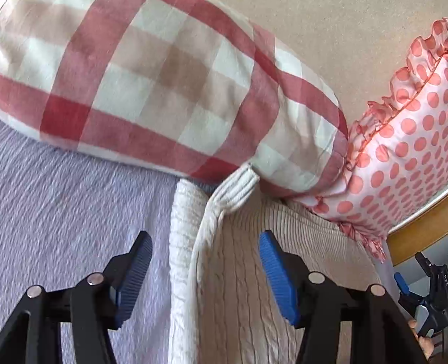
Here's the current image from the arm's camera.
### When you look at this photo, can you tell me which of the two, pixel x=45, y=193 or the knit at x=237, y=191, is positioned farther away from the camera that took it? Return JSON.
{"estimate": "knit at x=237, y=191"}

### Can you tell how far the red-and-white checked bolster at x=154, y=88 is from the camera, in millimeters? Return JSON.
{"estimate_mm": 130}

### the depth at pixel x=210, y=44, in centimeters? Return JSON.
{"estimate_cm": 14.1}

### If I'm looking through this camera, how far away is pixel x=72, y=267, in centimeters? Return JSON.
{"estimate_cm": 11.4}

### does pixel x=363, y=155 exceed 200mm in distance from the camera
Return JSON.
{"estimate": true}

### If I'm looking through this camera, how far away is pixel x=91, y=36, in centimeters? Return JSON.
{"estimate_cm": 9.9}

